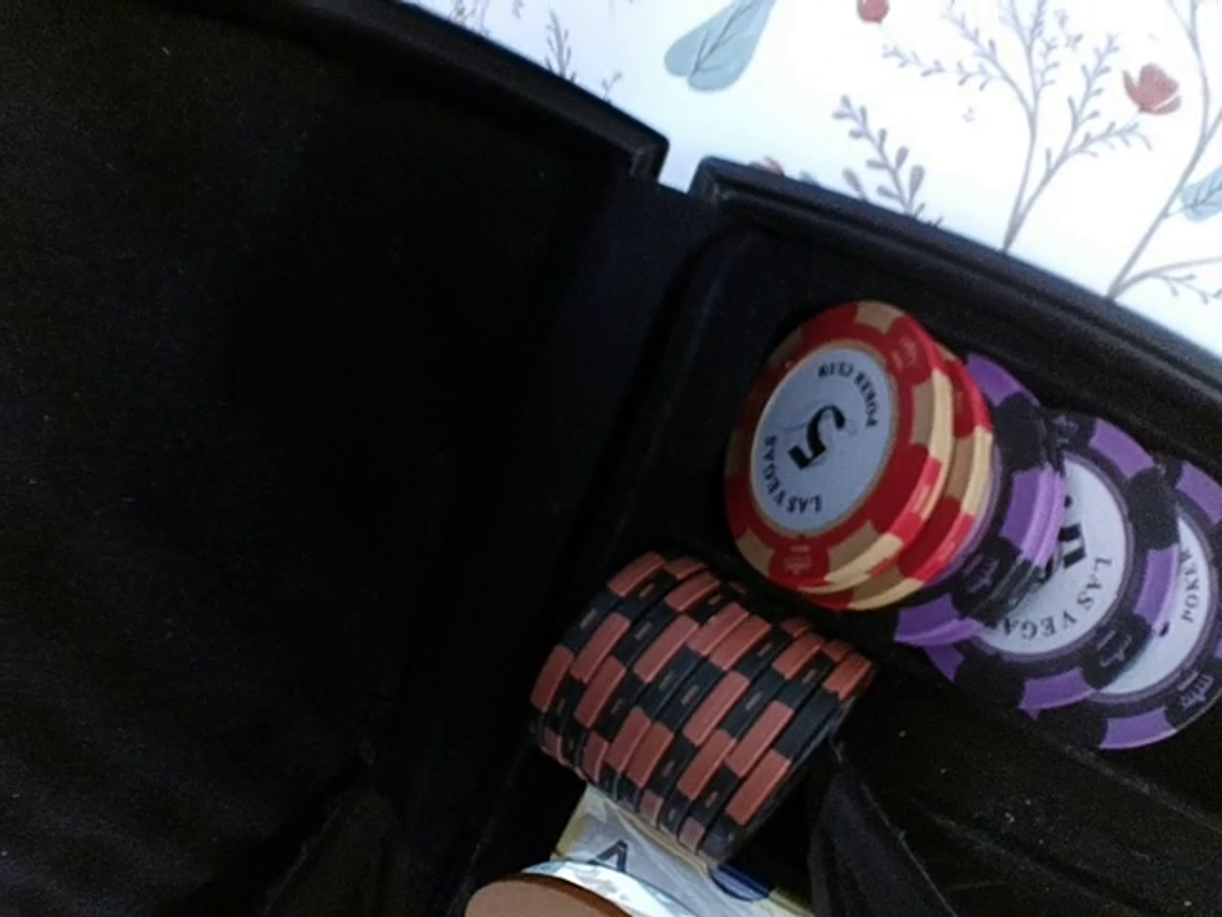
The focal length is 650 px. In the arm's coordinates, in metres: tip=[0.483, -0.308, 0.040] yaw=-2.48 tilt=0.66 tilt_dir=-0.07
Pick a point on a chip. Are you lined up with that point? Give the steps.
Chip: pixel (837, 457)
Where the gripper would land, going straight down: (607, 778)
Error right in the image ≈ 0.032 m
Error up in the image ≈ 0.051 m
Image right, in the arm's axes = (cos(yaw), sin(yaw)) = (cos(-2.48), sin(-2.48)) = (-0.789, -0.614)
Image up, in the arm's axes = (-sin(yaw), cos(yaw)) = (0.614, -0.789)
Move = error right * image right + error up * image up = 0.032 * (-0.789, -0.614) + 0.051 * (0.614, -0.789) = (0.006, -0.060) m
New position = tip + move = (0.483, -0.308) + (0.006, -0.060) = (0.489, -0.368) m
Distance to move = sqrt(0.006^2 + (-0.060)^2) = 0.060 m
Lined up (within 0.02 m)? 0.060 >= 0.02, so no
